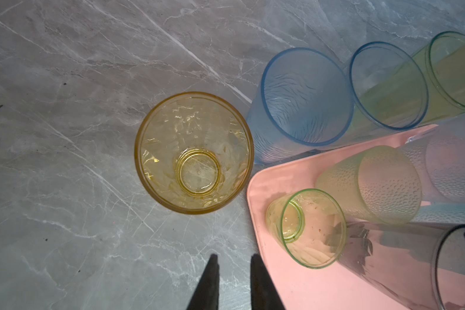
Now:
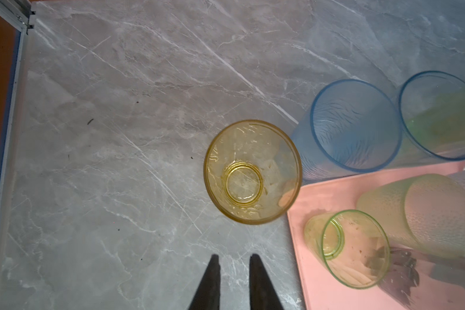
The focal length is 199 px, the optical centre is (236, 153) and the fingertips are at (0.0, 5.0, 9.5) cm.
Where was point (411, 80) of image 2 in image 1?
[359, 52]
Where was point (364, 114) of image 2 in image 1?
[317, 89]
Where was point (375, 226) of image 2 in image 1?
[332, 203]
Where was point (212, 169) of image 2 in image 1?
[155, 156]
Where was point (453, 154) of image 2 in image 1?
[399, 125]
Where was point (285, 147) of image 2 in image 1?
[235, 124]
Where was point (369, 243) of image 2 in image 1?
[327, 221]
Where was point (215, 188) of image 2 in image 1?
[161, 178]
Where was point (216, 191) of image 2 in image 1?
[160, 181]
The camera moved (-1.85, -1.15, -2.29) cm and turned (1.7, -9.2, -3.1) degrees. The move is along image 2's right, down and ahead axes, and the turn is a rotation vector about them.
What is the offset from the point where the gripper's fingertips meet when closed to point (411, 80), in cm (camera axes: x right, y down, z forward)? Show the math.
In image 1: (359, 52)
Lens distortion: small
Corrected for the turn = (359, 52) rotated by (-1.7, 9.2, 3.1) degrees = (412, 56)
Parallax in y = 56 - 80 = -24 px
Pixels from centre = 56 - 153 = -97 px
Depth = (focal length × move down - pixels from centre × move ahead) / parallax = (199 × (-1.15) - (-97) × (-2.29)) / (-24) = (-228.85 - 222.13) / (-24) = -450.98 / (-24) = 18.8 cm
Right of the camera ≈ 16.6 cm
Down from the camera ≈ -6.5 cm
From the fingertips = (right, down, depth) - fingertips = (16.6, -6.5, 18.8) - (0.0, 5.0, 9.5) = (16.6, -11.5, 9.3) cm
Would the fingertips close on that exact spot? no
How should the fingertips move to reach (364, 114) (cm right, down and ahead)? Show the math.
In image 1: (317, 89)
Lens distortion: small, but non-square pixels can throw off triangulation
Estimated depth ≈ 20.8 cm
Right of the camera ≈ 13.4 cm
Down from the camera ≈ -3.8 cm
From the fingertips = (right, down, depth) - fingertips = (13.4, -3.8, 20.8) - (0.0, 5.0, 9.5) = (13.4, -8.8, 11.3) cm
Would the fingertips close on that exact spot? no
